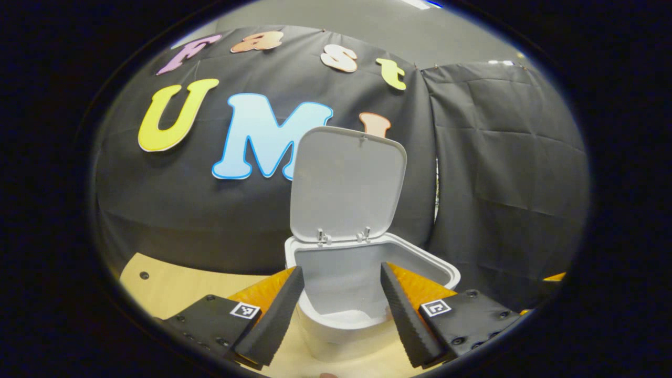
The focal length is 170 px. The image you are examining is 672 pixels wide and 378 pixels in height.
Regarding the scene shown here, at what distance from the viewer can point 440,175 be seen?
80.8cm

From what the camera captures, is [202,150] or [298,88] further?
[298,88]

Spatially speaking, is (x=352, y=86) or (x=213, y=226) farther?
(x=352, y=86)

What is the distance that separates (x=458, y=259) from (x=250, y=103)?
1190mm

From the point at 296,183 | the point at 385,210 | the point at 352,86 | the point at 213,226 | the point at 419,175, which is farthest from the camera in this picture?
the point at 419,175

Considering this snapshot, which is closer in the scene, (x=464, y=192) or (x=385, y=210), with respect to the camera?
(x=385, y=210)

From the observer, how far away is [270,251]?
0.538 meters

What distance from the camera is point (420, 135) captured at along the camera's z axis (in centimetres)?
77.3

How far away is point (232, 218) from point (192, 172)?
220 millimetres

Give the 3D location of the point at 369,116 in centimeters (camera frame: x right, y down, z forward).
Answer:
(15.1, -37.9, 64.6)

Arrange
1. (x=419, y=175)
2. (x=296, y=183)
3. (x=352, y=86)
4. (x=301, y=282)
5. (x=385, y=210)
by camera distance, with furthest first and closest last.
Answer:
1. (x=419, y=175)
2. (x=352, y=86)
3. (x=385, y=210)
4. (x=296, y=183)
5. (x=301, y=282)

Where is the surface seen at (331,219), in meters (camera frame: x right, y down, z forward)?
(-0.006, 0.053, 0.295)

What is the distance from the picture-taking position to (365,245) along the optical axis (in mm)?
318

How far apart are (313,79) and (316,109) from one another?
0.556 feet

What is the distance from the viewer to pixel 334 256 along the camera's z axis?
11.97 inches

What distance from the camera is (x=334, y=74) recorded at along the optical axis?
0.559 metres

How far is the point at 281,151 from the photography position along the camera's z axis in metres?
0.508

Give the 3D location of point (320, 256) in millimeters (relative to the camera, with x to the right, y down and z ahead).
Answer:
(-27, 135, 293)

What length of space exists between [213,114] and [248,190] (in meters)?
0.327

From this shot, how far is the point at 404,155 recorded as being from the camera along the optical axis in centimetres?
32.3

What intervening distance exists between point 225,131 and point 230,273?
573mm

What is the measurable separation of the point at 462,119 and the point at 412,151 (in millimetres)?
424

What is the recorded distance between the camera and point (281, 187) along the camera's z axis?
52.7 cm
